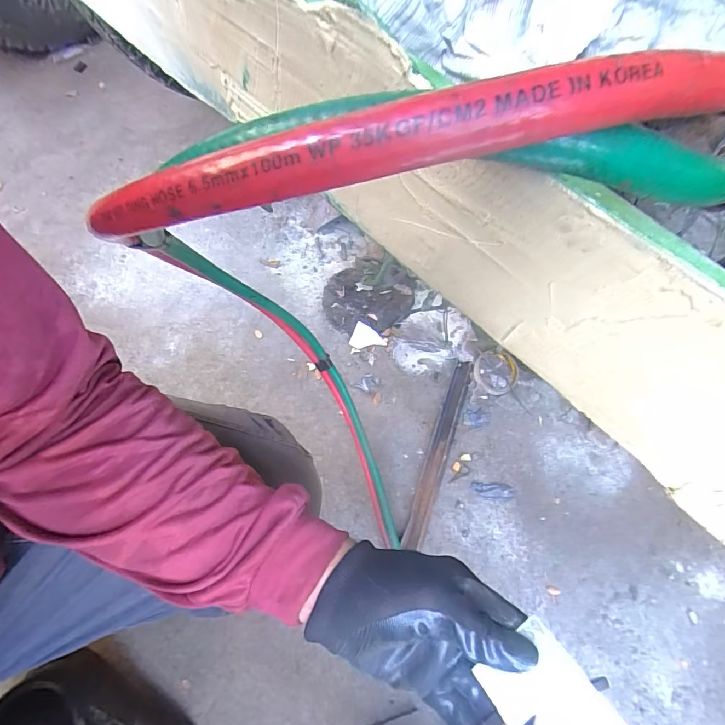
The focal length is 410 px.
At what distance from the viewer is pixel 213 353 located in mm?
777

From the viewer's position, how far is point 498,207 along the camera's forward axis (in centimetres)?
11.4

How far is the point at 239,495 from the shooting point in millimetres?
288

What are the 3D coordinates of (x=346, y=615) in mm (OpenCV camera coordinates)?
(-10, 160, 257)

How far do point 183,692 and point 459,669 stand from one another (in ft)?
1.685

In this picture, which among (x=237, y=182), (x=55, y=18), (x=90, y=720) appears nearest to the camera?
(x=237, y=182)

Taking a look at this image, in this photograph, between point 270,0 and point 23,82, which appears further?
point 23,82

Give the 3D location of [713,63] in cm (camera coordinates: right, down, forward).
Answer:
(7.4, -6.3, 8.5)

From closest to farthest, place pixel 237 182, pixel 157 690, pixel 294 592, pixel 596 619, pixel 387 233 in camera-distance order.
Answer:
pixel 237 182 → pixel 387 233 → pixel 294 592 → pixel 157 690 → pixel 596 619

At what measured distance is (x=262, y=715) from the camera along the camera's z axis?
1.878ft

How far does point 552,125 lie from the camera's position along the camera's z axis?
0.259 ft

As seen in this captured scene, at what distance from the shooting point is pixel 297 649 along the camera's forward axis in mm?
606

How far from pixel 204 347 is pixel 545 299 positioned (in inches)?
29.55

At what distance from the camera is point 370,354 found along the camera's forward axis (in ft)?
2.590

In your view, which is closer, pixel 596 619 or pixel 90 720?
pixel 90 720

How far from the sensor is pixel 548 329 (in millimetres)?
131

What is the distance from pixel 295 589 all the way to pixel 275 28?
0.295 meters

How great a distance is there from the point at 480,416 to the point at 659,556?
35.7 centimetres

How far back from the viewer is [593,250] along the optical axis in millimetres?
103

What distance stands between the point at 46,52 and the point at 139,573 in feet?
4.429

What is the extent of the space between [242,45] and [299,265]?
0.733m

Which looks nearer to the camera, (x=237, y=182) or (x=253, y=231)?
(x=237, y=182)

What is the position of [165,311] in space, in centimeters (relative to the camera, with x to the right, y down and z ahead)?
(-39.2, -10.1, 80.9)
